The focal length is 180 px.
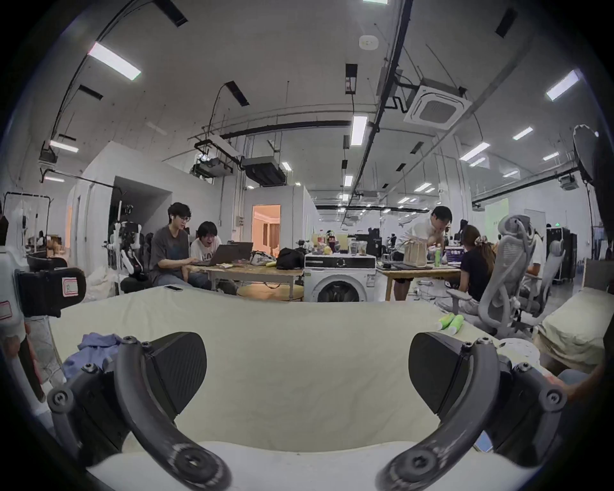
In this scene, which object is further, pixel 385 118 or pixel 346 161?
pixel 346 161

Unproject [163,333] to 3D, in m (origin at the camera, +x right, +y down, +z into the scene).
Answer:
(-0.559, 0.344, 0.511)

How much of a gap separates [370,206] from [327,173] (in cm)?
259.8

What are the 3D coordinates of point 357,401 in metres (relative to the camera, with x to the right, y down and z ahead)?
(0.118, 0.368, 0.316)

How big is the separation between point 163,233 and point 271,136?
21.044 feet

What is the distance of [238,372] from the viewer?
407 millimetres

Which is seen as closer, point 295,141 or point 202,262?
point 202,262

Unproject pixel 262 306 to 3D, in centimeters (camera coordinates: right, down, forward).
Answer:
(-26.6, 36.4, 103.8)

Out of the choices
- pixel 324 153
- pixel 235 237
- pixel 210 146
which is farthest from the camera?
pixel 324 153

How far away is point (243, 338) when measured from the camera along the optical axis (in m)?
0.614

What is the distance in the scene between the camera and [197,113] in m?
4.284

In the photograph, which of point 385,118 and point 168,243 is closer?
point 168,243

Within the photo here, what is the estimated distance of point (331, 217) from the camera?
857.4cm

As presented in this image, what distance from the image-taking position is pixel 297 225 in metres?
6.583

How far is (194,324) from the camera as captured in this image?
2.148 ft

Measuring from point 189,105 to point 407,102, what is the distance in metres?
6.023

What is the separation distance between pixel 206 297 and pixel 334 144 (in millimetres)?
7635

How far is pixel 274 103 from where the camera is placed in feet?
14.585

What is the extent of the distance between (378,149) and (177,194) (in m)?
7.835

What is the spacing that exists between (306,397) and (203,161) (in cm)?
652.9

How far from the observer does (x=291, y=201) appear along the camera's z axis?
6576 mm

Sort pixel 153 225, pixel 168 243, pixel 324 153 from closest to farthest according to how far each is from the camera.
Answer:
1. pixel 168 243
2. pixel 153 225
3. pixel 324 153

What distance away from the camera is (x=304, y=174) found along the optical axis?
842.3cm
